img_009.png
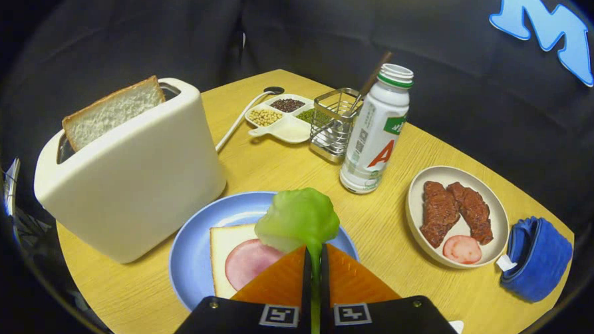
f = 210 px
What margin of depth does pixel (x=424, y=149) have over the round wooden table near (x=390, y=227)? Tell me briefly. Roughly 130 mm farther from the camera.
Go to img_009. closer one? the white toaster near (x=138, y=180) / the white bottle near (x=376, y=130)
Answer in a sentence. The white toaster sits closer.
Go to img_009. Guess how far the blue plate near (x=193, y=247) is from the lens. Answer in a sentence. The camera is 203 mm from the blue plate near (x=193, y=247).
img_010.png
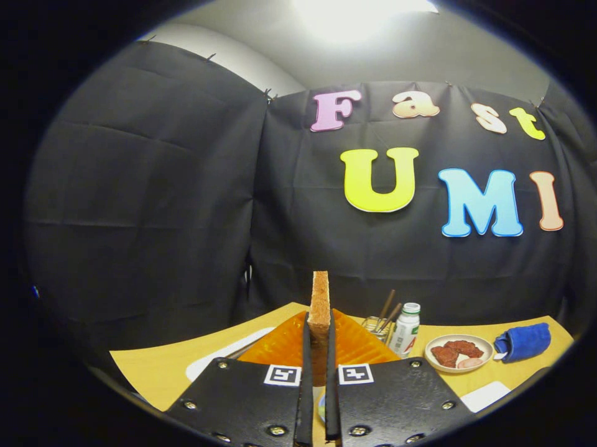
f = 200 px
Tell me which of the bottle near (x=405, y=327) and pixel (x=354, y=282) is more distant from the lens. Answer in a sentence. Pixel (x=354, y=282) is further away.
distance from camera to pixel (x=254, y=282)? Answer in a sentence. Its depth is about 915 mm.
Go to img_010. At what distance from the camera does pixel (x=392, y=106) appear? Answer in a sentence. That's 685 mm.
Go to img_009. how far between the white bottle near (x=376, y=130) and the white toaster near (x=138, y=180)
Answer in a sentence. They're about 261 mm apart.
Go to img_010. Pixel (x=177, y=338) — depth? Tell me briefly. Depth: 590 mm.
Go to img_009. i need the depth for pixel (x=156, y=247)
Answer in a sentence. The camera is 217 mm from pixel (x=156, y=247).
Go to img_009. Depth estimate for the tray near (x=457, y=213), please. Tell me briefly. Close to 239 mm.
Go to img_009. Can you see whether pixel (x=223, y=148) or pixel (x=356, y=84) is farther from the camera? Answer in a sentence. I think pixel (x=356, y=84).
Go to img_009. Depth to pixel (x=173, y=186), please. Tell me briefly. 203 mm or so.
